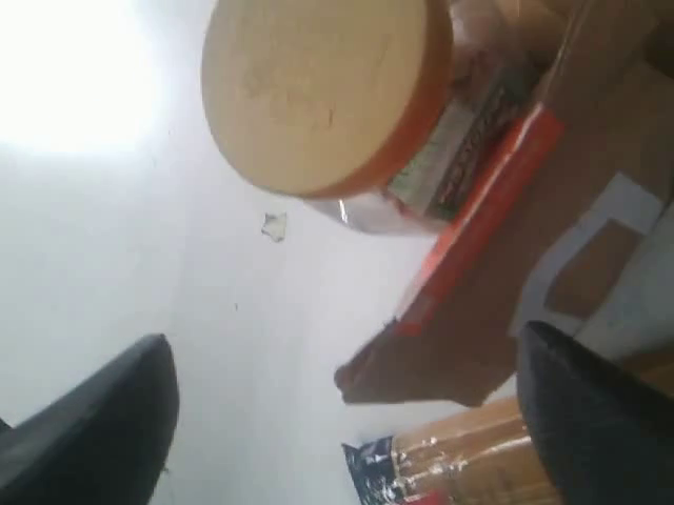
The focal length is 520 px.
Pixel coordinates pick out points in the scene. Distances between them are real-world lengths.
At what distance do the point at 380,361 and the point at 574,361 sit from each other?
0.064 metres

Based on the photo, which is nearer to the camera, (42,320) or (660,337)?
(660,337)

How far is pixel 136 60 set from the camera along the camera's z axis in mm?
467

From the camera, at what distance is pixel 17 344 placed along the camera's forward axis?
1.754 feet

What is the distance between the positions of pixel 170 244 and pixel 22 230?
22.1 cm

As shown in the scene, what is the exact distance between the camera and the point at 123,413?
0.311 ft

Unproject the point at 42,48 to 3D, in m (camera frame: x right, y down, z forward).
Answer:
(-0.306, -0.184, 0.547)

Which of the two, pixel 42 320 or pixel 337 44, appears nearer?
pixel 337 44

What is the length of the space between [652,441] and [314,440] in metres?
0.301

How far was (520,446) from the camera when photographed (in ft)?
0.851

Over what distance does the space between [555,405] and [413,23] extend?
0.345ft

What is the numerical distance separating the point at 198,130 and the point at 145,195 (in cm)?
7.8

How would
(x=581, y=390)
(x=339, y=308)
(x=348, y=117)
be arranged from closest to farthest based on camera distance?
(x=581, y=390) → (x=348, y=117) → (x=339, y=308)

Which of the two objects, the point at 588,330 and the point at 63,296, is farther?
the point at 63,296

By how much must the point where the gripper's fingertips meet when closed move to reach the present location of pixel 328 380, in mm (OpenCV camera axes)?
(-7, 69, 221)

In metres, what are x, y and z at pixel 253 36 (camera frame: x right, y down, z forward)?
(-0.028, -0.064, 0.177)

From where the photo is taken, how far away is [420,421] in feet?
0.999

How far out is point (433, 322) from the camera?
0.153m

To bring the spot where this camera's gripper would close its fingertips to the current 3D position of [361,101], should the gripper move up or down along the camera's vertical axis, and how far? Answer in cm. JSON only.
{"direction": "up", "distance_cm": 7.0}

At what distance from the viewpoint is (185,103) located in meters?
0.431

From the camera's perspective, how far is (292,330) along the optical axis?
359mm

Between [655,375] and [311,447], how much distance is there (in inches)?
8.29

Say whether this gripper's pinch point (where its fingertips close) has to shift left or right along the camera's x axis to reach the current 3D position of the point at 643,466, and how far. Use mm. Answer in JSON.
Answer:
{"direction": "right", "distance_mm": 42}

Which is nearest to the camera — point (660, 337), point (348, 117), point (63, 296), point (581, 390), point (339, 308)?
point (581, 390)

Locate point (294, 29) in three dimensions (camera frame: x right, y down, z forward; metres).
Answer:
(-0.013, -0.063, 0.168)

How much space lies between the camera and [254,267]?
38.0cm

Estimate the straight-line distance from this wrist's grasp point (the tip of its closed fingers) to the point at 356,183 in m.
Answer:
0.060
